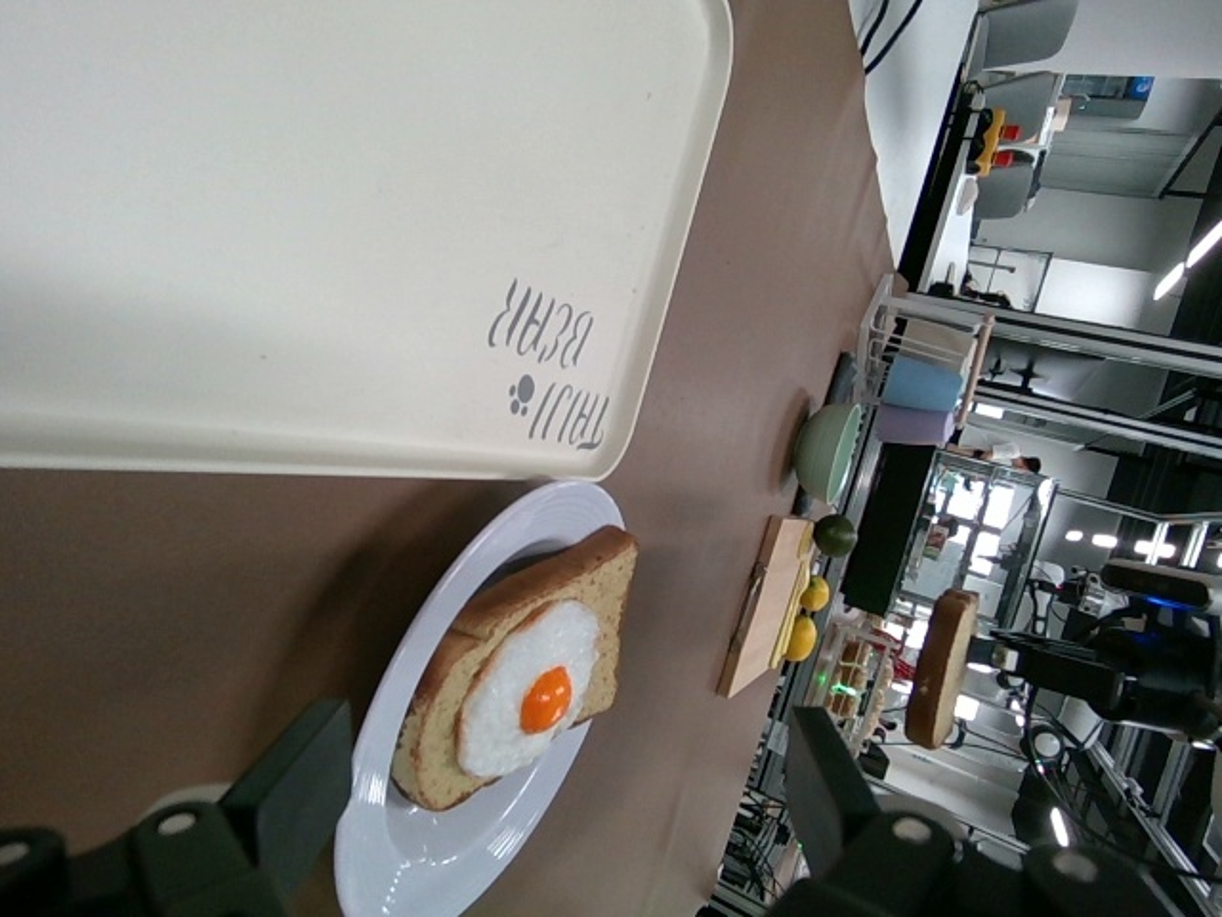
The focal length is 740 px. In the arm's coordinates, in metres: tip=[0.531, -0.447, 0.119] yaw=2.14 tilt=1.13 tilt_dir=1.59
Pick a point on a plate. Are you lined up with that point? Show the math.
Plate: at (411, 843)
Going straight down, the gripper lands at: (204, 571)
Error right in the picture: about 0.027 m
Error up in the picture: about -0.171 m
Picture right, in the arm's axes = (cos(yaw), sin(yaw)) = (cos(2.14), sin(2.14)) = (-0.539, 0.842)
Picture up, in the arm's axes = (-sin(yaw), cos(yaw)) = (-0.842, -0.539)
Move = error right * picture right + error up * picture up = 0.027 * (-0.539, 0.842) + (-0.171) * (-0.842, -0.539) = (0.129, 0.115) m
Target = tip + move = (0.531, -0.447) + (0.129, 0.115) = (0.660, -0.332) m
Distance to move = sqrt(0.129^2 + 0.115^2) = 0.173 m
Lined up (within 0.02 m)? 0.173 >= 0.02, so no
